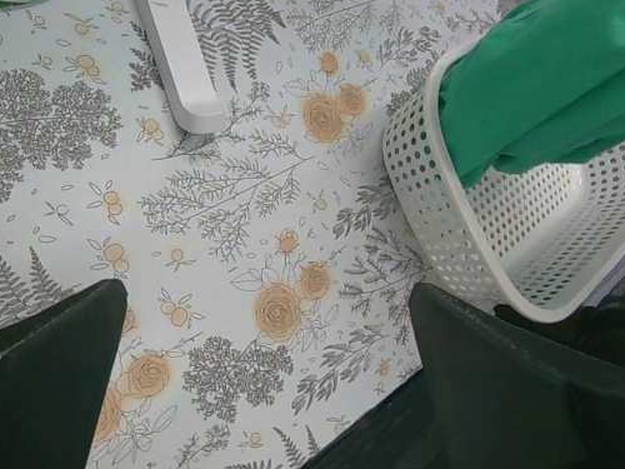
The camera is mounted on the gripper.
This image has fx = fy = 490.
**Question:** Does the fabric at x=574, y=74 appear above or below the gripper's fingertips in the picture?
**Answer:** Above

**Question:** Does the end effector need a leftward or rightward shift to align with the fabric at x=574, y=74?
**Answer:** Right

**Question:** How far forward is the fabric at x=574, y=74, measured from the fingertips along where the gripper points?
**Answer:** 17.4 centimetres

